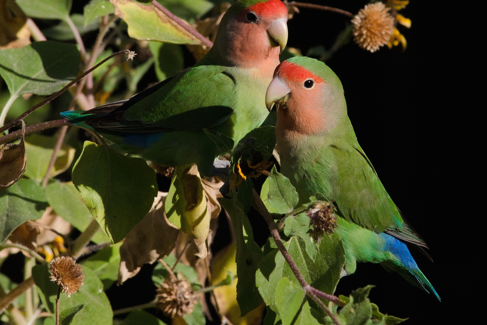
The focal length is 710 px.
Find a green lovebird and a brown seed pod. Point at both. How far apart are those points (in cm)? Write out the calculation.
Green lovebird: pixel (337, 167), depth: about 35.8 cm
Brown seed pod: pixel (373, 26), depth: about 37.4 cm
Offset across the image: about 7.6 cm
Depth offset = 37.4 - 35.8 = 1.6 cm
Total distance = sqrt(offset across the image^2 + depth offset^2) = sqrt(7.6^2 + 1.6^2) = 7.8 cm
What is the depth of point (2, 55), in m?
0.330
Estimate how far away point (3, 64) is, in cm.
32.9
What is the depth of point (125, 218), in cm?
29.4
